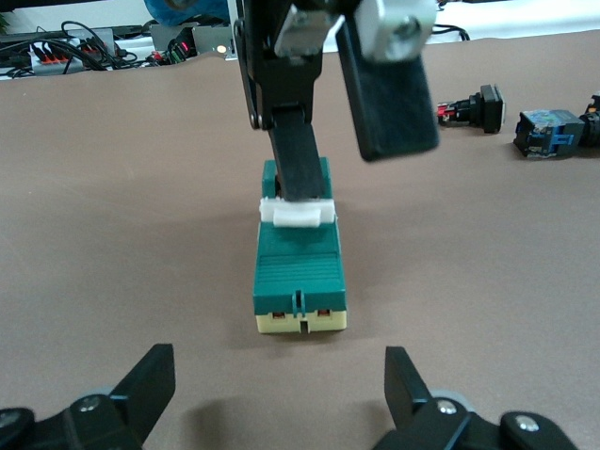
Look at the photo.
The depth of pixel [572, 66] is 20 in.
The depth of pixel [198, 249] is 9 in.
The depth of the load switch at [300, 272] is 7 in.
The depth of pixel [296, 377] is 6 in.
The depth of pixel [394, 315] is 7 in.
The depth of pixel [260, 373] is 6 in.
